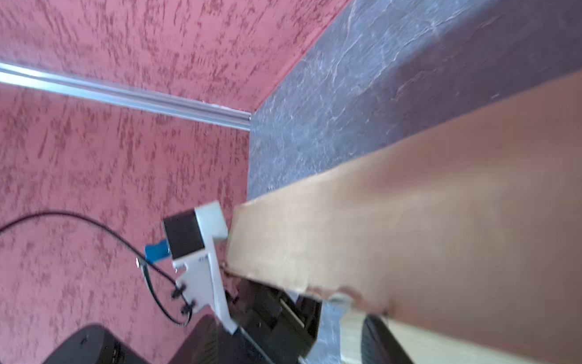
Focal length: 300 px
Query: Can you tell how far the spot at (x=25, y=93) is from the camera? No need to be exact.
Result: 62 centimetres
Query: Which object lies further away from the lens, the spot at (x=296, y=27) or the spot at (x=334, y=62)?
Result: the spot at (x=296, y=27)
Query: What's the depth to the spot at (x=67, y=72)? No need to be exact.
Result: 63 centimetres
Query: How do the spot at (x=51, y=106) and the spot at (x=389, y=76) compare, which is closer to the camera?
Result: the spot at (x=389, y=76)
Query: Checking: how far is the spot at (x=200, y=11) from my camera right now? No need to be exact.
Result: 46 centimetres
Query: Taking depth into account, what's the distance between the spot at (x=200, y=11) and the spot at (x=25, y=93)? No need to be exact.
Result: 47 centimetres
